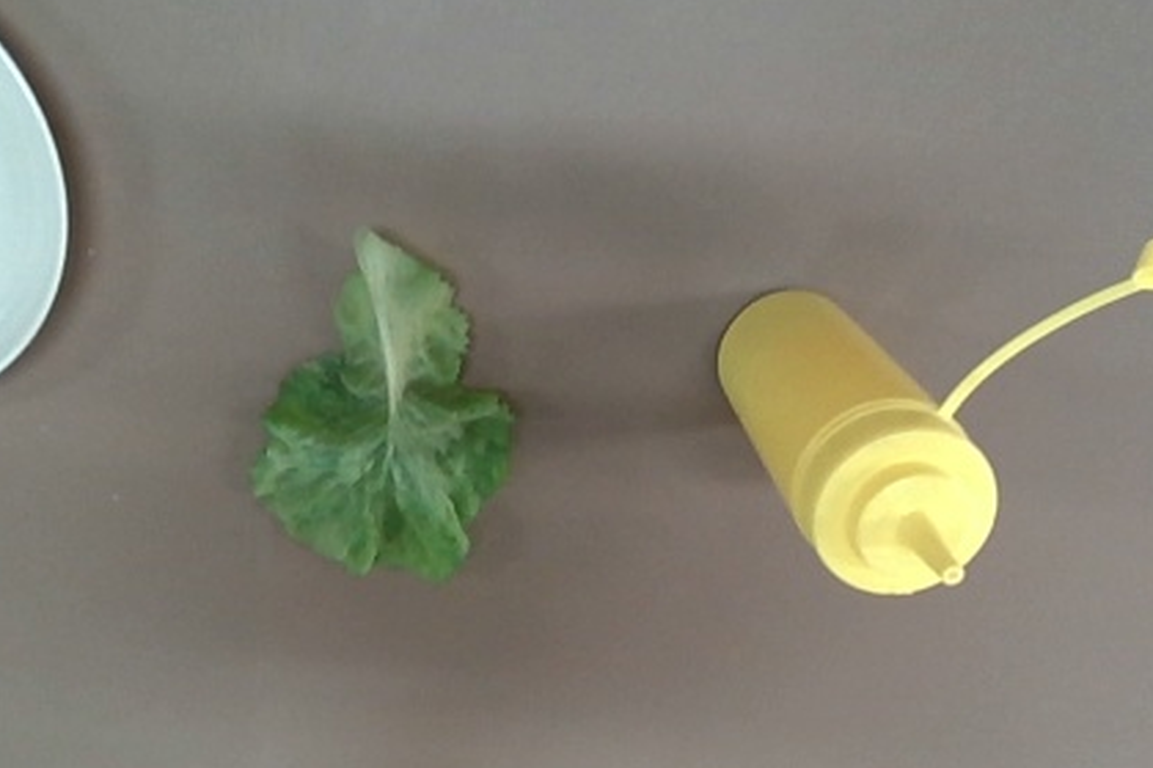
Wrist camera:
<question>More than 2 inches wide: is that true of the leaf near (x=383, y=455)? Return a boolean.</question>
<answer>True</answer>
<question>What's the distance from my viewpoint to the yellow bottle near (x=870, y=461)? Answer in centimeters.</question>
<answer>34.1 centimeters.</answer>
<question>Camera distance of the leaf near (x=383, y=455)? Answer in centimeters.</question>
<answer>49.6 centimeters.</answer>
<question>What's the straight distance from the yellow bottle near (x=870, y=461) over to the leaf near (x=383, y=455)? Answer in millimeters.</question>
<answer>235 millimeters.</answer>
